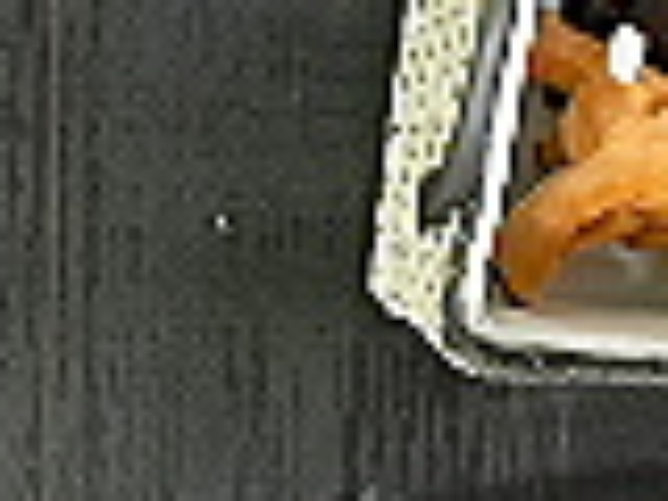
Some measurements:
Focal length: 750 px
<question>What is the distance between the camera and the floor at <45, 179>?
A) 46.1 cm
B) 91.1 cm
C) 180.0 cm</question>
<answer>A</answer>
<question>How far is the point at <237, 187> from where the picture was taken?
A) 16.5 cm
B) 28.1 cm
C) 47.8 cm</question>
<answer>C</answer>
<question>What's the depth to the point at <396, 187>?
A) 44.9 cm
B) 24.7 cm</question>
<answer>A</answer>
<question>What's nearer the camera in this picture, the point at <329, 279> or the point at <663, 187>?
A) the point at <663, 187>
B) the point at <329, 279></question>
<answer>A</answer>
<question>From the camera, how far is the point at <396, 204>?
A) 27.3 cm
B) 44.6 cm</question>
<answer>B</answer>
<question>So how far away from us is the point at <279, 279> in this picture?
A) 24.2 cm
B) 98.9 cm
C) 48.9 cm</question>
<answer>C</answer>
<question>In this photo, does the point at <555, 496> lie less than 90 cm from the point the shot was taken from?
A) No
B) Yes</question>
<answer>B</answer>
<question>distance from the floor at <45, 179> to the point at <237, 187>?
A) 2.7 cm
B) 1.3 cm
C) 5.3 cm
D) 10.6 cm</question>
<answer>D</answer>
